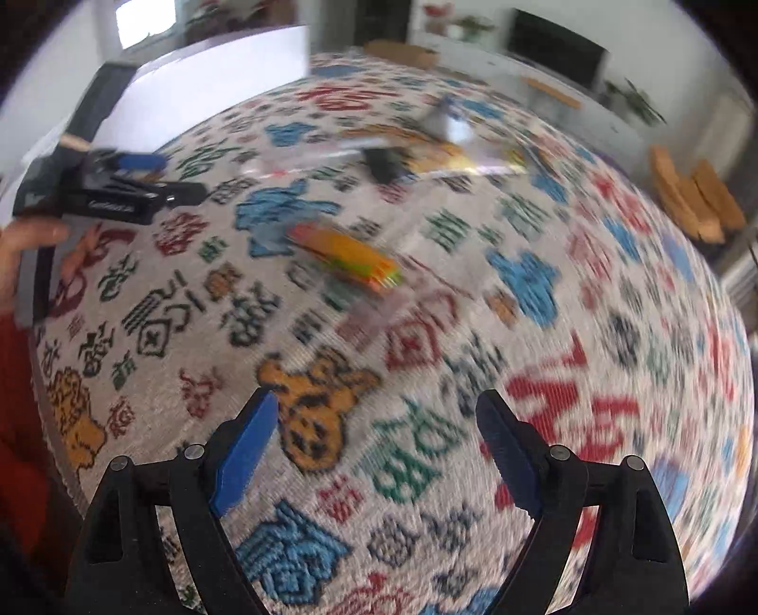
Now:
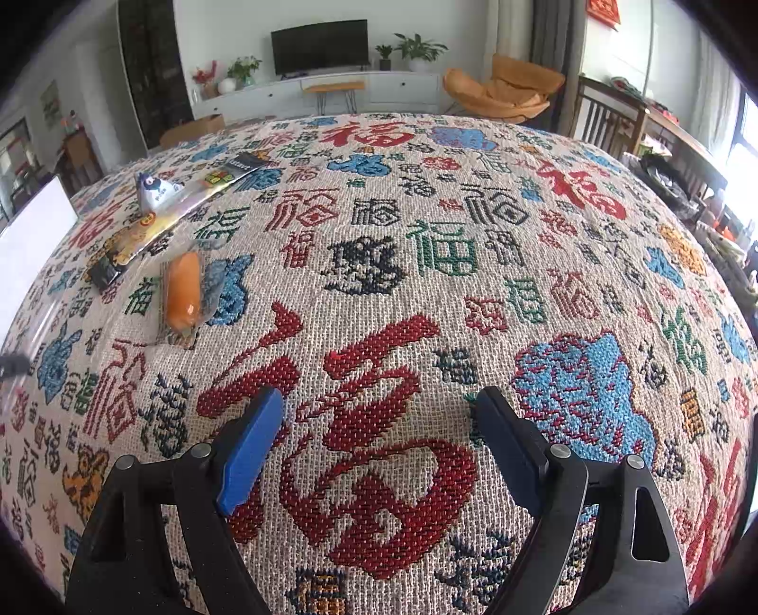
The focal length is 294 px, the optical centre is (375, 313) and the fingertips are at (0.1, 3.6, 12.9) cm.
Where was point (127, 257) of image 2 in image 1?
[421, 170]
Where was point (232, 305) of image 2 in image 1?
[544, 309]
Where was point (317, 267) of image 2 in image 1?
[599, 320]
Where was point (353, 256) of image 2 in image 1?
[618, 328]
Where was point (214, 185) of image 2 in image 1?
[513, 162]
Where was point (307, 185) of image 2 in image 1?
[592, 230]
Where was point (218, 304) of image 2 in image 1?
[531, 298]
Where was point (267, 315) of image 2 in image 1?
[568, 338]
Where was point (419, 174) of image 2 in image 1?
[654, 278]
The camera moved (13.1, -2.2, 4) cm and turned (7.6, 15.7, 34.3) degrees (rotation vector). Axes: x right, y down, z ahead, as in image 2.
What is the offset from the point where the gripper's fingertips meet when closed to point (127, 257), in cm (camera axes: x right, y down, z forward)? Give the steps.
Same point in image 1: (421, 170)
Lens distortion: too large to triangulate
Estimated depth: about 17.7 cm
Right of the camera: about -20.9 cm
Down from the camera: about -4.8 cm
From the fingertips = (right, down, depth) - fingertips = (-20.9, -4.8, 17.7) - (0.1, 3.6, 12.9) = (-21.0, -8.4, 4.8) cm
If I closed now, would that point be between the fingertips? no
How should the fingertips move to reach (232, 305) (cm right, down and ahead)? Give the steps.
Same point in image 1: (544, 309)
Lens distortion: too large to triangulate
Estimated depth: about 15.3 cm
Right of the camera: about -8.2 cm
Down from the camera: about -0.5 cm
From the fingertips = (right, down, depth) - fingertips = (-8.2, -0.5, 15.3) - (0.1, 3.6, 12.9) = (-8.3, -4.1, 2.4) cm
If I closed now, would that point be between the fingertips? no
